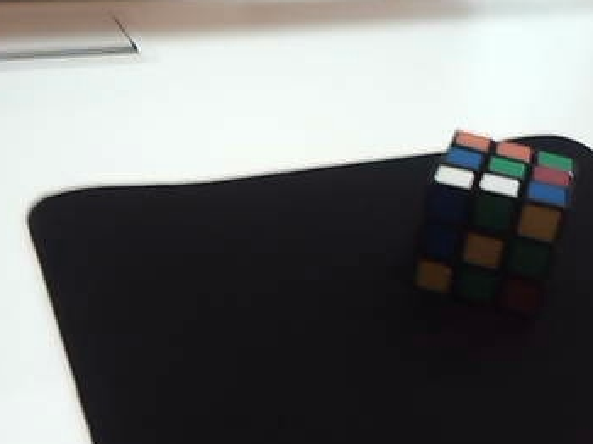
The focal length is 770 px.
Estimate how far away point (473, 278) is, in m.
0.35
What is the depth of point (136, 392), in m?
0.30
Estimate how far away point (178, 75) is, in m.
0.58
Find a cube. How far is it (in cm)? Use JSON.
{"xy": [497, 195], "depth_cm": 33.2}
